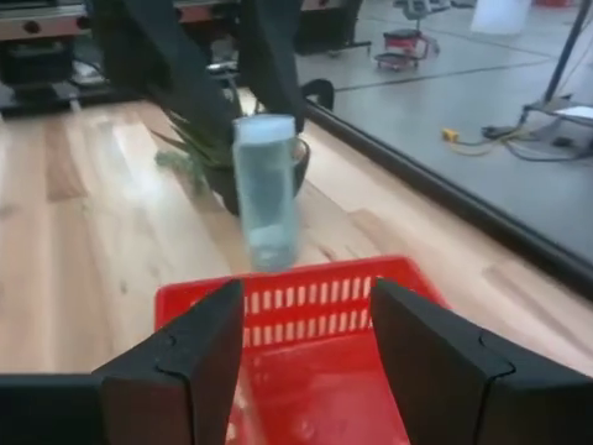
estimated 3D distance, the pill bottle at (266, 186) to point (131, 226): 25.6 cm
distance from point (208, 131) to point (561, 230): 250.0 cm
distance point (407, 58) to point (173, 218): 422.5 cm
measured depth of point (407, 58): 408.8 cm
camera range to point (173, 218): 38.3 cm
